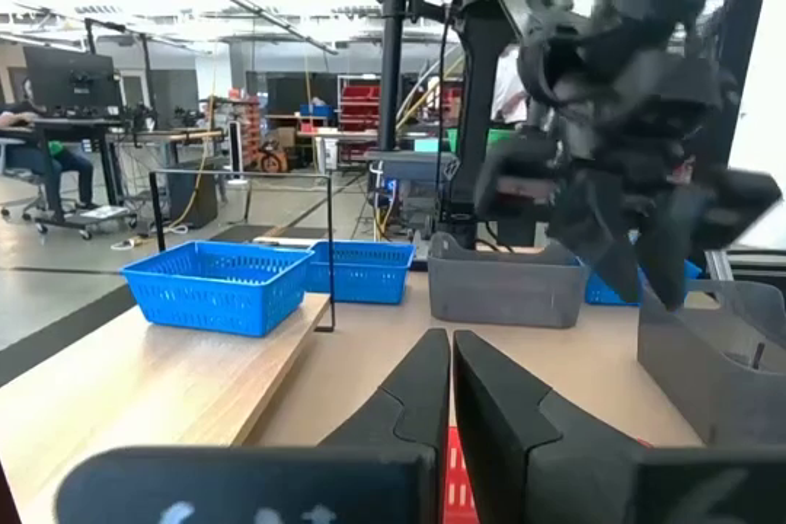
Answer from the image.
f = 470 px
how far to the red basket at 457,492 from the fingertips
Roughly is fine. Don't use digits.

Twenty-four centimetres

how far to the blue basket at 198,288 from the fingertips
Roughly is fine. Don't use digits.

Forty-two centimetres

